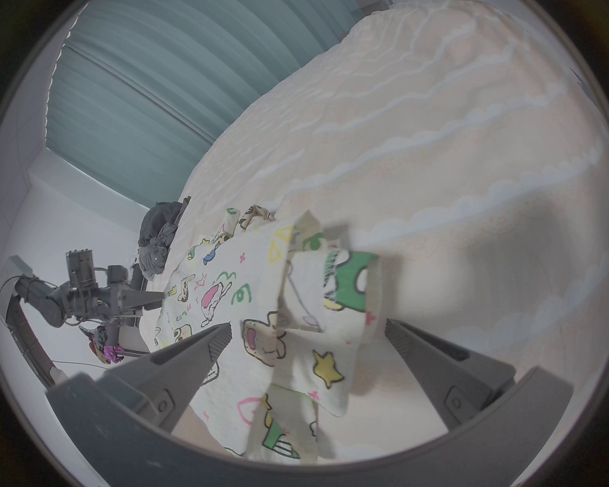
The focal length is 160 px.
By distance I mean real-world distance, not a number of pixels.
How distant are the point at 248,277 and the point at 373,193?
112 mm

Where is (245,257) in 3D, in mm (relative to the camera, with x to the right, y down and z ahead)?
(-40, 9, 108)

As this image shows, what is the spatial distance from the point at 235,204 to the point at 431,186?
0.926 feet

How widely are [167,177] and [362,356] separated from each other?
2325 millimetres

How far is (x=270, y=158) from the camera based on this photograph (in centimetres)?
26.2

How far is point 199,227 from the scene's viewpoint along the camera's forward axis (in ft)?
1.223

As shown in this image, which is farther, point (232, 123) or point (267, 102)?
point (232, 123)

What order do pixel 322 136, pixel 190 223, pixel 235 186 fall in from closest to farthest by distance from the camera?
1. pixel 322 136
2. pixel 235 186
3. pixel 190 223

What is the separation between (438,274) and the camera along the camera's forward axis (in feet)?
0.253

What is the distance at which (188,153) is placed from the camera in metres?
1.335

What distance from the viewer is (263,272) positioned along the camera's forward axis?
0.092 m

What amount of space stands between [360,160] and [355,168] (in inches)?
0.42

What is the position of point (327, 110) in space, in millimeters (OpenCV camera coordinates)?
(38, -211, 214)

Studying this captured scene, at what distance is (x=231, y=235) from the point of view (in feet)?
0.615

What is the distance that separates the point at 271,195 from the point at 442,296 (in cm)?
20.5

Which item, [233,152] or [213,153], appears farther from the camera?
[213,153]

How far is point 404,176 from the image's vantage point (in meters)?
0.112

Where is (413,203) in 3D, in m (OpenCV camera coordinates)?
(0.076, -0.028, 0.100)

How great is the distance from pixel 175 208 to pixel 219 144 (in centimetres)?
48.1

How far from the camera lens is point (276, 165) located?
23.9cm

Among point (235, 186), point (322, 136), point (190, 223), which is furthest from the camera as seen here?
point (190, 223)

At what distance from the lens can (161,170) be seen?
1402 millimetres
